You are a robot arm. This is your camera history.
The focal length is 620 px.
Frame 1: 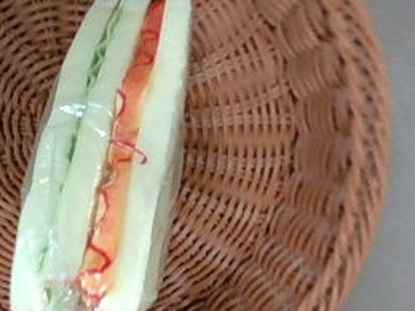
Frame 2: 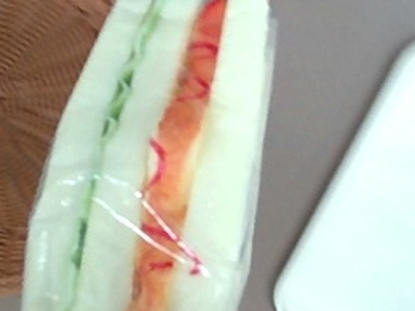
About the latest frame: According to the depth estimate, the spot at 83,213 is 0.125 m from the camera.
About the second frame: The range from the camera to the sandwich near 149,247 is 0.122 m.
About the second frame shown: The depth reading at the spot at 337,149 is 0.491 m.
